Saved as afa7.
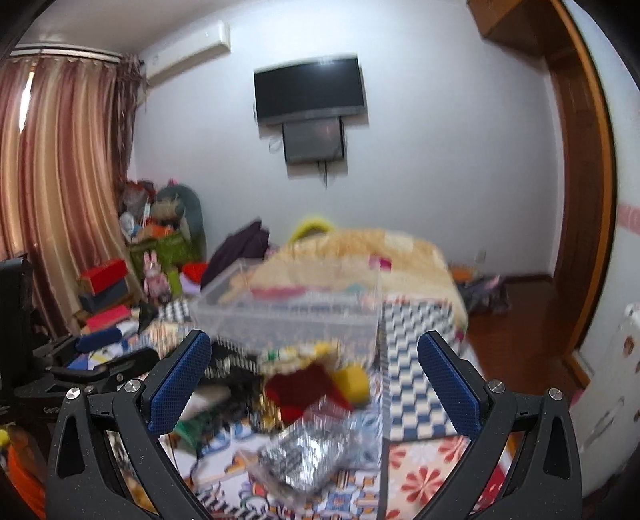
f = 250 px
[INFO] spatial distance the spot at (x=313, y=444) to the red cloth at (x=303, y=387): 6 centimeters.
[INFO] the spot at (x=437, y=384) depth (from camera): 9 centimeters.
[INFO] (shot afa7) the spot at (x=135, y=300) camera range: 106 centimeters.
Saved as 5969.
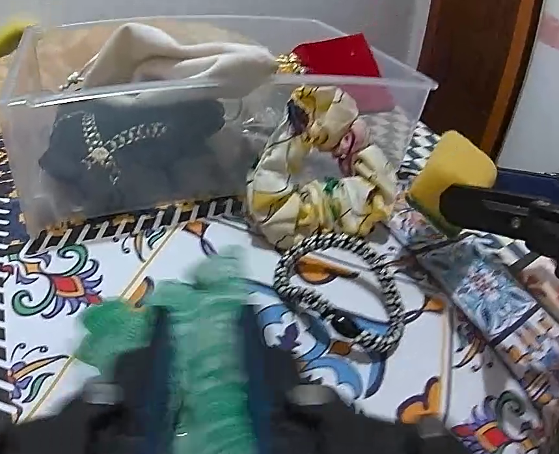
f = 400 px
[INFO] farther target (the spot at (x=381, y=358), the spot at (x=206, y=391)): The spot at (x=381, y=358).
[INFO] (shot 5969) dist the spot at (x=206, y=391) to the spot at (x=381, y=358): 9 centimeters.
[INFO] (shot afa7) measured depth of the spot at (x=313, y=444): 17 centimeters.
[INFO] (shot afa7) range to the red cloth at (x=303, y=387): 21 centimeters.
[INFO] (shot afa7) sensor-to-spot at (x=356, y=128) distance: 144 centimeters.
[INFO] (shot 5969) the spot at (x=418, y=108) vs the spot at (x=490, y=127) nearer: The spot at (x=418, y=108).
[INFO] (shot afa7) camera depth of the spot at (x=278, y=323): 28 centimeters.
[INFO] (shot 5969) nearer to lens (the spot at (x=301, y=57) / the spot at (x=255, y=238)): The spot at (x=255, y=238).
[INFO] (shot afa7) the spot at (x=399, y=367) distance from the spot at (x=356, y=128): 157 centimeters.
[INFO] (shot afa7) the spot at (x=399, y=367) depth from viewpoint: 27 centimeters.
